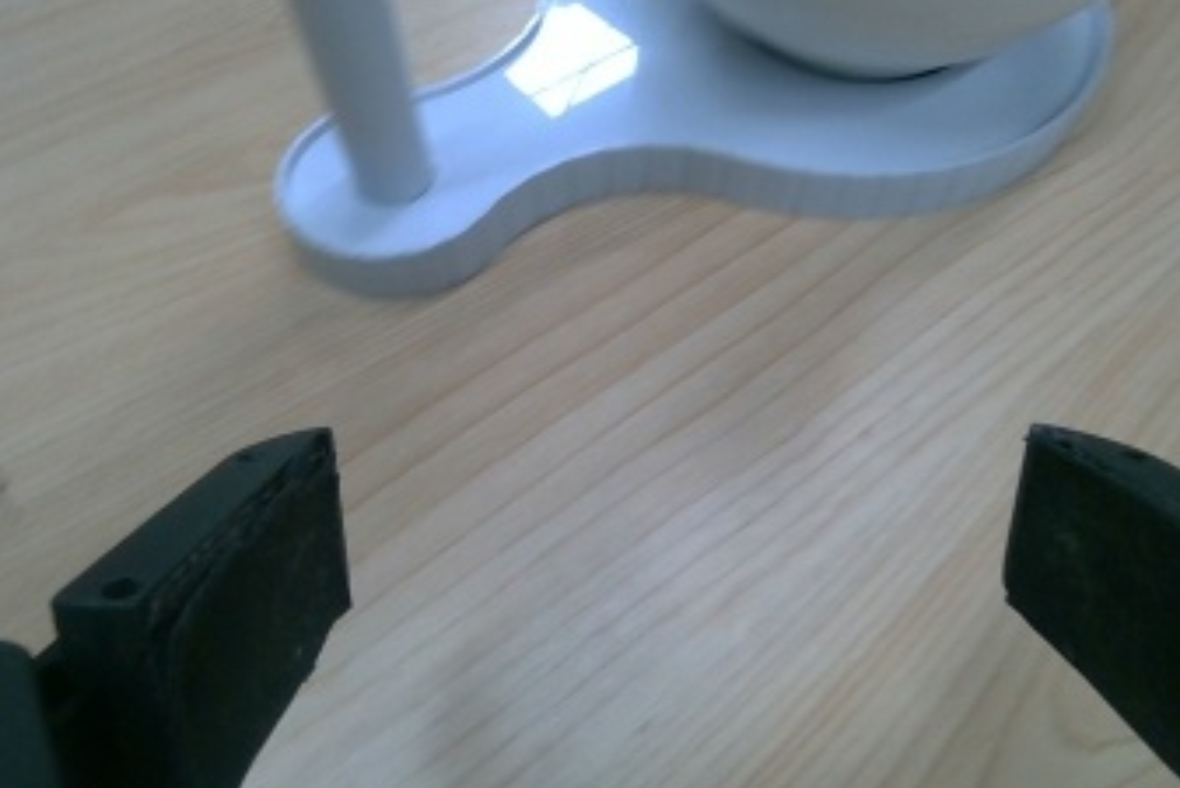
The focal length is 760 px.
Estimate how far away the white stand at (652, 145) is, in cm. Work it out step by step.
True span ≈ 20.1 cm
Endpoints: (295, 145), (1055, 145)
Span in the image = 1055 - 295 = 760 px
Distance from the camera = focal length * true span / span in the image = 760 * 20.1 / 760 = 20.1 cm
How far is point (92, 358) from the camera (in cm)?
18.0
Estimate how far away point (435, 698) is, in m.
0.14
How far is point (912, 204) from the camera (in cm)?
19.8
